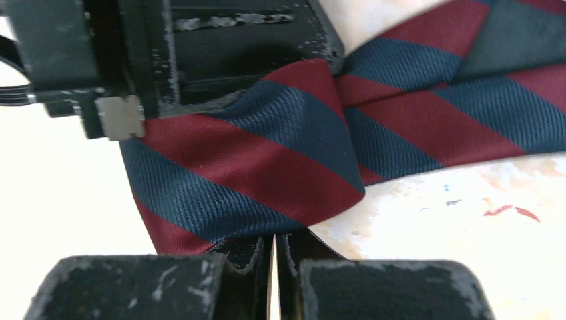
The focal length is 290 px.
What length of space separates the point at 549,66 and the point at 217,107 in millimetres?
132

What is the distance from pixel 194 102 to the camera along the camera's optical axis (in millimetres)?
84

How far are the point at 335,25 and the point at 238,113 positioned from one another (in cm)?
7.1

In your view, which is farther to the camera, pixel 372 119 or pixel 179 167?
pixel 372 119

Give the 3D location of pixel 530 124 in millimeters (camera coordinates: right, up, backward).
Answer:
(99, 15, -114)

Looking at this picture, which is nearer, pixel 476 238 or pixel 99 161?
pixel 476 238

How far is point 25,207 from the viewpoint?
0.19 m

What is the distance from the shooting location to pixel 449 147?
0.12 metres

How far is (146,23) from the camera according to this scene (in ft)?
0.21

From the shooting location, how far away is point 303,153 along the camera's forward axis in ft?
0.31

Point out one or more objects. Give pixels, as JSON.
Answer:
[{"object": "striped tie", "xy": [267, 160]}]

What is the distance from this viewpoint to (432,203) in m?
0.14

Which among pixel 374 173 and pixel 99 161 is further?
pixel 99 161

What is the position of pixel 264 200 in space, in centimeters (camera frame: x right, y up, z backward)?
(-0.6, -1.2, -9.3)

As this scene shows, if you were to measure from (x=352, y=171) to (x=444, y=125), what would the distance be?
0.05 metres

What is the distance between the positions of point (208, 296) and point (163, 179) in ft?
0.24

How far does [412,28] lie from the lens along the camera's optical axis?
0.397ft

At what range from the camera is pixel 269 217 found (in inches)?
3.67
